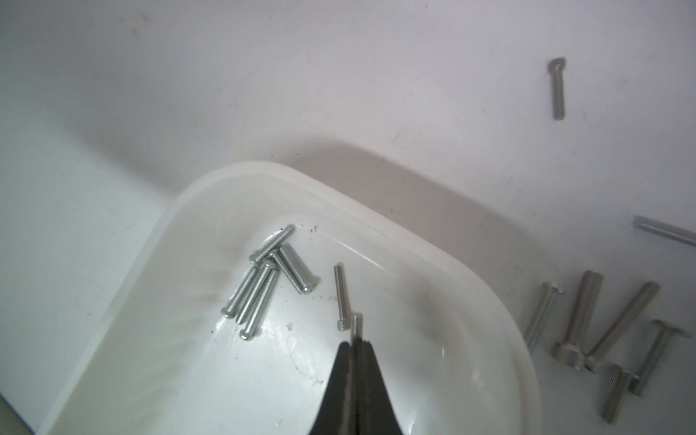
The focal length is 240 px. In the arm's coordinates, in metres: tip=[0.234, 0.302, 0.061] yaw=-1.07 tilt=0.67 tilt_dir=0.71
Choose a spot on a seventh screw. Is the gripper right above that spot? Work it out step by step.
Seventh screw: at (356, 323)
Where the gripper would land: (349, 356)
Error right in the picture ≈ -0.004 m
Error up in the picture ≈ 0.002 m
Picture right, in the arm's axes = (cos(yaw), sin(yaw)) = (cos(-1.07), sin(-1.07)) = (0.480, -0.877)
Picture up, in the arm's axes = (-sin(yaw), cos(yaw)) = (0.877, 0.480)
Move = error right * picture right + error up * picture up = -0.004 * (0.480, -0.877) + 0.002 * (0.877, 0.480) = (0.000, 0.004) m
Target = tip + move = (0.234, 0.302) + (0.000, 0.004) = (0.234, 0.306) m
Length of the move = sqrt(0.000^2 + 0.004^2) = 0.004 m
Lined up (within 0.02 m)? 0.004 < 0.02, so yes
